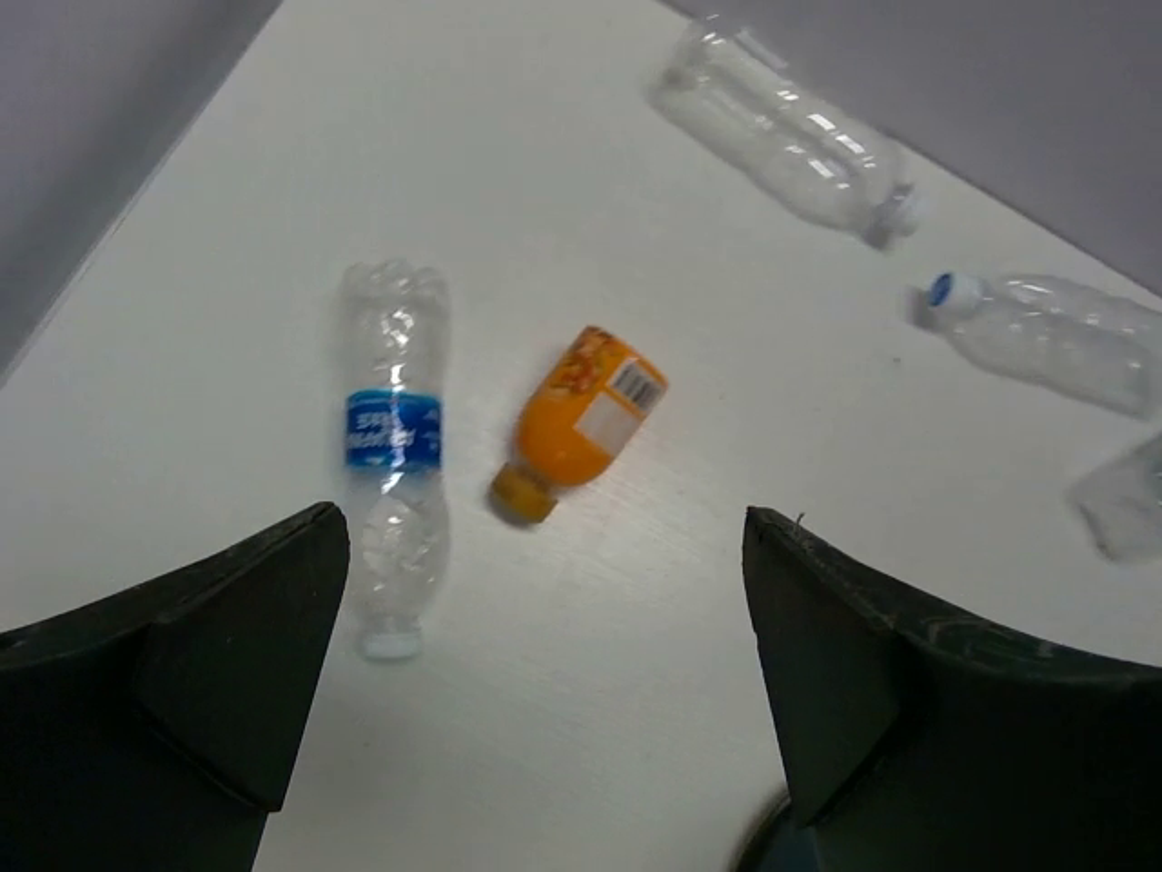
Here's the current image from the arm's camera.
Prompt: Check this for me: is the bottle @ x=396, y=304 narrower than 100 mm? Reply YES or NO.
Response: YES

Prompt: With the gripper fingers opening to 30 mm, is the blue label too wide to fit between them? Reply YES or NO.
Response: YES

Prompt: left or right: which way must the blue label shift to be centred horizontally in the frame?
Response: right

